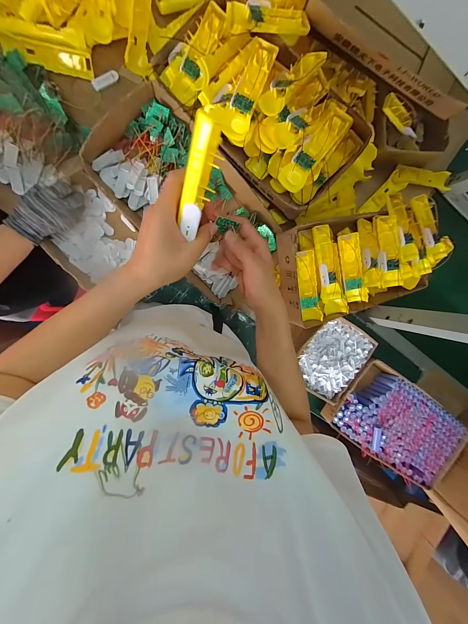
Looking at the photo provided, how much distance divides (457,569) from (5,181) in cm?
201.7

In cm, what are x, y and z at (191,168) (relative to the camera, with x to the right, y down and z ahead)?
(-4.1, -13.7, 24.4)

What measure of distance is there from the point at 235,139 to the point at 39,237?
427 mm

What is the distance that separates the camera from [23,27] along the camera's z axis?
0.472 meters

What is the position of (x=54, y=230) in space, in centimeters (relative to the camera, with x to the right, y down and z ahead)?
(-36.0, -16.3, 51.2)

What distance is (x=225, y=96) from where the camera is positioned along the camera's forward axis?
48.1 centimetres

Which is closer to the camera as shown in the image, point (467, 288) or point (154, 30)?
point (154, 30)

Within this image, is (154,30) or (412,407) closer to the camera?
(154,30)

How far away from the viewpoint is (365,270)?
0.577 metres

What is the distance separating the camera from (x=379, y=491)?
0.979 meters

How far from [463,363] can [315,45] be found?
130.7cm

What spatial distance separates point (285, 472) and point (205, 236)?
258mm

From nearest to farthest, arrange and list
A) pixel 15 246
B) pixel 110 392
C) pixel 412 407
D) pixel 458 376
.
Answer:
pixel 110 392, pixel 15 246, pixel 412 407, pixel 458 376

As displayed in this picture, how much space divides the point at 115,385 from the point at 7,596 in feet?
0.385

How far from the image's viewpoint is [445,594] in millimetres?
1117

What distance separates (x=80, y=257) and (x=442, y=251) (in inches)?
33.08

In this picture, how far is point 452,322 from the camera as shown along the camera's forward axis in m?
0.521

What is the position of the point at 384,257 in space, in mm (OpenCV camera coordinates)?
(335, -121, 570)

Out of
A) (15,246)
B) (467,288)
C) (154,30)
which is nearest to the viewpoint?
(15,246)

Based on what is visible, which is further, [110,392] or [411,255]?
[411,255]

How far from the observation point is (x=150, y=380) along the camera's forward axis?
228mm

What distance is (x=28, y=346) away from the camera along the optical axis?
299 mm

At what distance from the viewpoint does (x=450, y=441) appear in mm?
698
